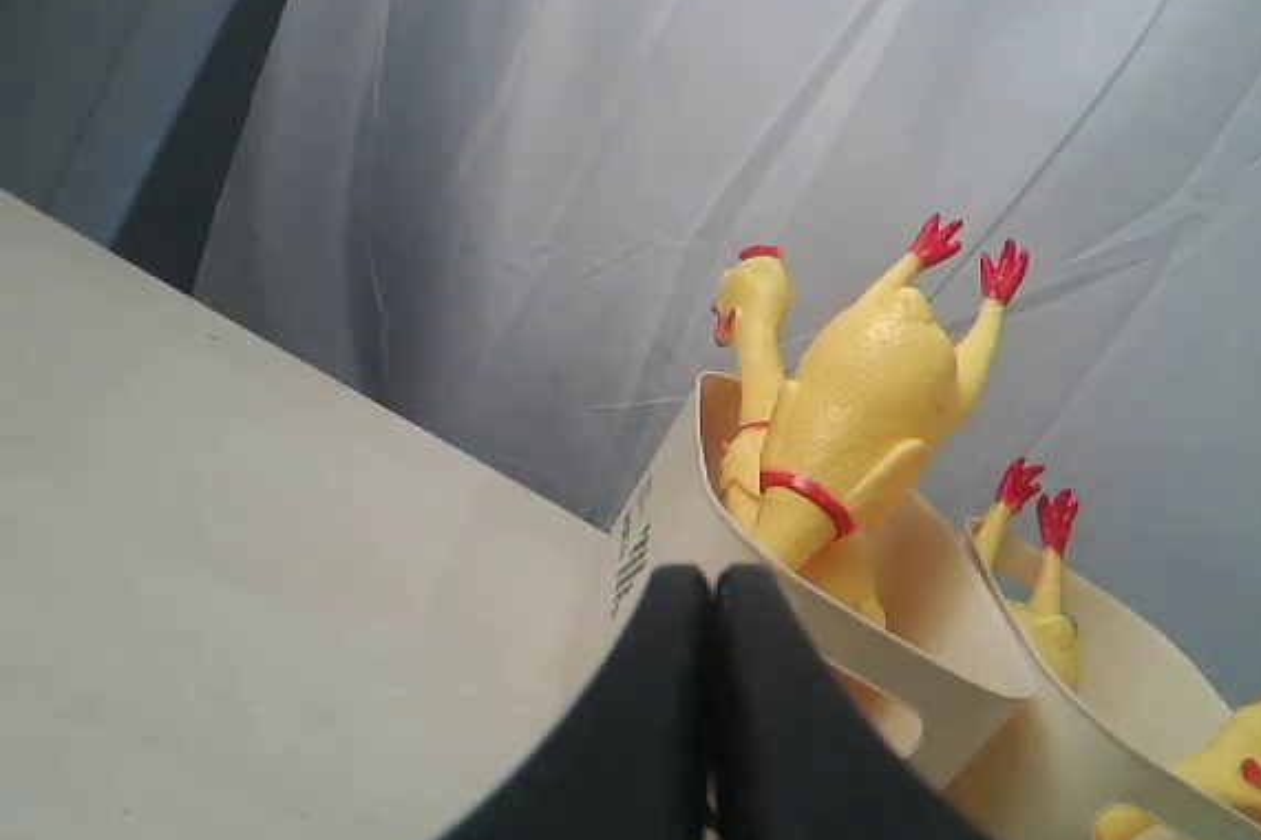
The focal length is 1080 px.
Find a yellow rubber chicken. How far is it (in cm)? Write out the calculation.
Location: (880, 390)
Edges: (818, 339), (945, 438)
Apparent span = sqrt((945 - 818)^2 + (438 - 339)^2) = 161 px
True span ≈ 8.1 cm
Depth = focal length * true span / apparent span = 1080 * 8.1 / 161 = 54.3 cm
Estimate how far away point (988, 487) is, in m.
0.86
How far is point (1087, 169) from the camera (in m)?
0.79
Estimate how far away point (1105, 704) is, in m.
0.72
